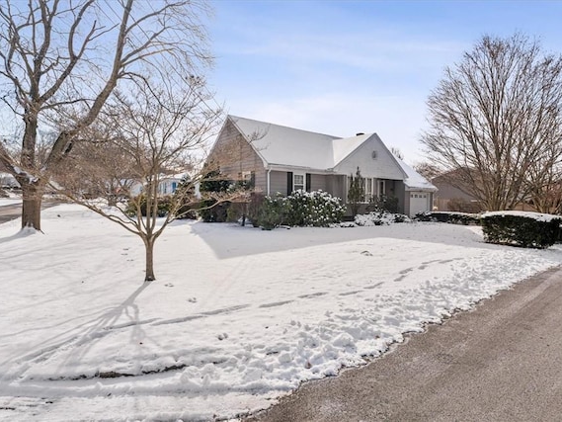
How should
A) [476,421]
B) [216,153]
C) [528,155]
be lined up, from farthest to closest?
[528,155] > [216,153] > [476,421]

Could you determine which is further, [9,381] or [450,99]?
[450,99]

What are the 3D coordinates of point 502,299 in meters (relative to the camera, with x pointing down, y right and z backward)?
(1.50, 3.72, -5.90)

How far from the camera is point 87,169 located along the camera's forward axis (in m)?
6.09

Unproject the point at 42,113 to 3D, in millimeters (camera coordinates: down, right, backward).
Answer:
(-1924, -4676, -7240)

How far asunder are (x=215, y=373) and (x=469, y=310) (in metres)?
3.95

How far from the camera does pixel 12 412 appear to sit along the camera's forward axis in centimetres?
299

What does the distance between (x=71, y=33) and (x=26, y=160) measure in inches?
352

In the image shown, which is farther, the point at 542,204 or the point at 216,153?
the point at 542,204

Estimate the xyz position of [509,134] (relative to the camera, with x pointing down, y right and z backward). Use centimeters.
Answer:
(-344, 1032, -1584)

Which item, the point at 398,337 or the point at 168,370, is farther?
the point at 398,337

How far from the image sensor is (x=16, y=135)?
12.0m

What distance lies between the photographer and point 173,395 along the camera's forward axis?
3.14 meters

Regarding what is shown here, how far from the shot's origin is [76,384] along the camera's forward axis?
11.1 ft

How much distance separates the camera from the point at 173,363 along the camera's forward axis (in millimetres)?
3643

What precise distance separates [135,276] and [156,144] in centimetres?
268

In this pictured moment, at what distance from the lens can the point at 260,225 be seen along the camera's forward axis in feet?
50.3

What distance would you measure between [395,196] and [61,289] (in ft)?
68.3

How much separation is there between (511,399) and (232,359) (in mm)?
2564

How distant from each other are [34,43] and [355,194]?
15.2m

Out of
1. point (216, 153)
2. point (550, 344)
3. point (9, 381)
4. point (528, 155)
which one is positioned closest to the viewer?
point (9, 381)

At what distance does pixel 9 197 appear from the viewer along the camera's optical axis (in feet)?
157

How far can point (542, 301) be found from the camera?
5.82m
